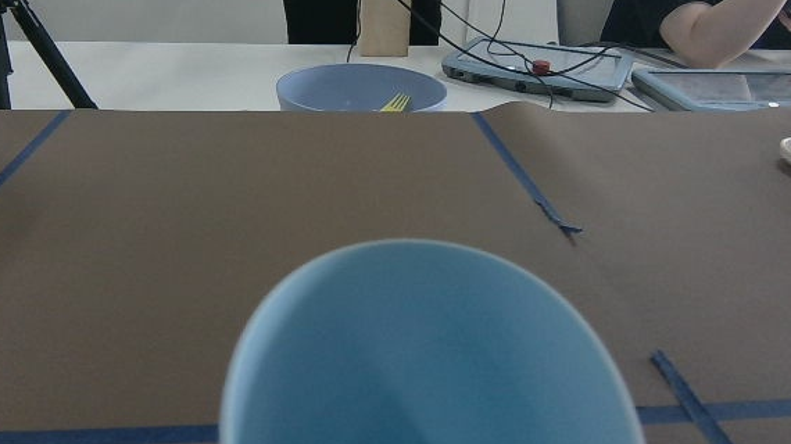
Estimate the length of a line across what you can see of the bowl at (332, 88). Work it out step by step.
Real span: about 19.6 cm
Edge pixels: (276, 88), (444, 88)
Span in the image = 444 - 276 = 168 px
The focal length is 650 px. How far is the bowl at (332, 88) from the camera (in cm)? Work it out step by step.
Distance from the camera = focal length * real span / span in the image = 650 * 19.6 / 168 = 75.8 cm
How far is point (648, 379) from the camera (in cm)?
31.0
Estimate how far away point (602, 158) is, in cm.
55.4
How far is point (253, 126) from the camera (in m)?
0.595
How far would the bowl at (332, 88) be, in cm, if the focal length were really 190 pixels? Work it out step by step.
Distance from the camera = focal length * real span / span in the image = 190 * 19.6 / 168 = 22.2 cm
